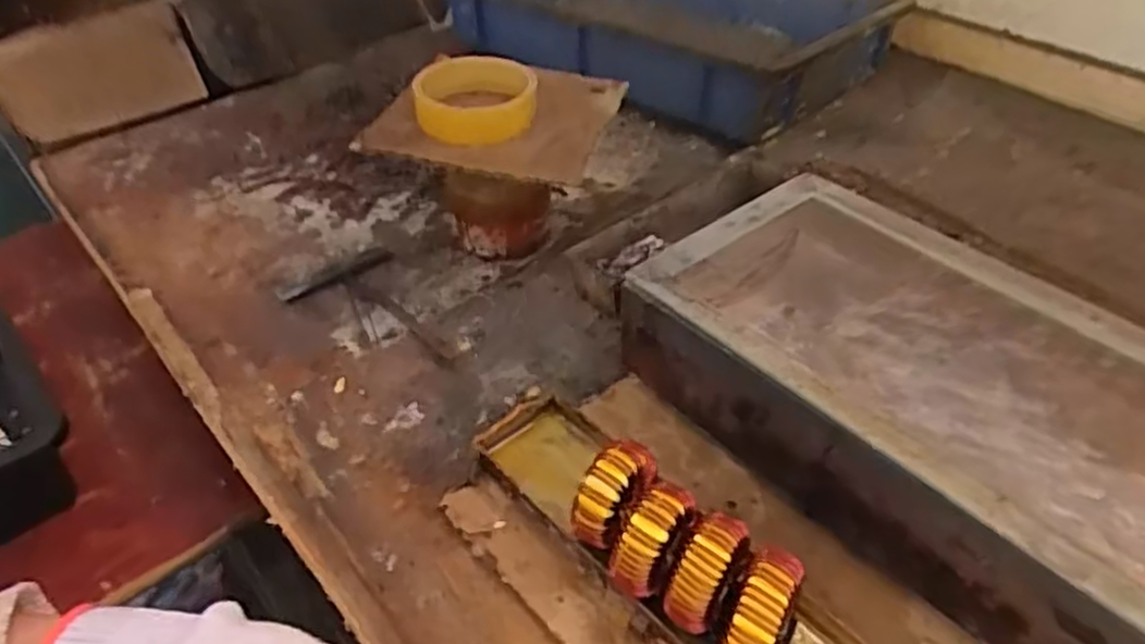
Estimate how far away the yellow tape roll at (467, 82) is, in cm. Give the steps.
Endpoints: (413, 102), (537, 102)
Real size: about 8.9 cm
Apparent size = 537 - 413 = 124 px
Focal length: about 780 px
Distance from the camera = focal length * real size / apparent size = 780 * 8.9 / 124 = 56.0 cm
